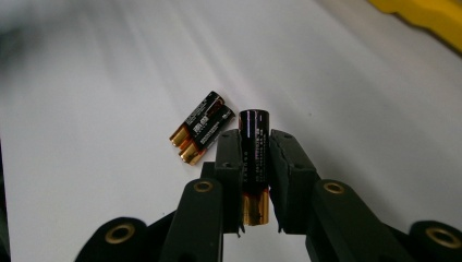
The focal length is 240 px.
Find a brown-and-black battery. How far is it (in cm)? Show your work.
Position in the image: (254, 117)
Edges: (253, 109), (253, 225)
Size in the image = 225 - 109 = 116 px
Physical size ≈ 4.5 cm
Distance = focal length * physical size / size in the image = 240 * 4.5 / 116 = 9.3 cm
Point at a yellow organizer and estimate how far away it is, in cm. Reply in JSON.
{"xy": [435, 14], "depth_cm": 14.5}
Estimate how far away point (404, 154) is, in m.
0.14
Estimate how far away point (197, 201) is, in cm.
6.2
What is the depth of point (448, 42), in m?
0.16
